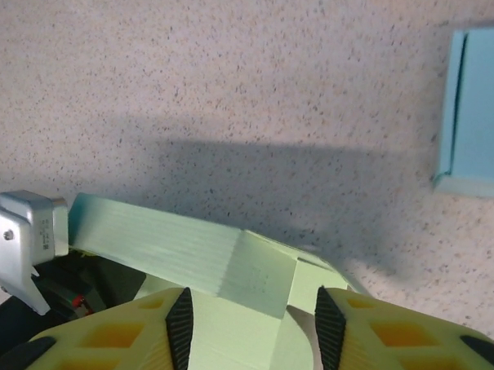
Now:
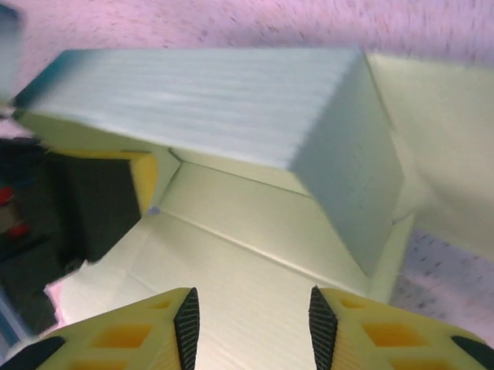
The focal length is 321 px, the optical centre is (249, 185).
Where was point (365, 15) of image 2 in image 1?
[219, 108]
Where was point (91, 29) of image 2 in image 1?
[30, 156]
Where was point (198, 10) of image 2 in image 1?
[111, 125]
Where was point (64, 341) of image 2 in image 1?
on the gripper
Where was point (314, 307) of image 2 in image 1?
on the gripper
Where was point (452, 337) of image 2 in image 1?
on the gripper
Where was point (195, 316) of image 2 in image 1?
on the gripper
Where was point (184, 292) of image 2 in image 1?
on the gripper
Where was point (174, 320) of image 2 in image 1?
on the gripper
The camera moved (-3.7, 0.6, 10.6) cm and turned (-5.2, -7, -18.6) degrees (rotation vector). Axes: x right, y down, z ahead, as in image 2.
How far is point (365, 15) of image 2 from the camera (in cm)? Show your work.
In image 1: (219, 108)
Lens distortion: small
Corrected for the turn = (219, 108) rotated by (5.2, 7, 18.6) degrees = (289, 77)
Shift in x = 289 - 365 = -76 px
Pixels from centre = 289 - 249 = 40 px
Depth = (focal length * move right - pixels from centre * move ahead) / shift = (321 * (-3.7) - 40 * 10.6) / (-76) = (-1187.7 - 424) / (-76) = -1611.7 / (-76) = 21.2 cm
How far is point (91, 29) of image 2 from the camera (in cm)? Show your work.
In image 1: (30, 156)
Lens distortion: small
Corrected for the turn = (30, 156) rotated by (5.2, 7, 18.6) degrees = (103, 70)
Shift in y = 70 - 29 = 41 px
Pixels from centre = 70 - 185 = -115 px
Depth = (focal length * move down - pixels from centre * move ahead) / shift = (321 * 0.6 - (-115) * 10.6) / 41 = (192.6 - (-1219)) / 41 = 1411.6 / 41 = 34.4 cm
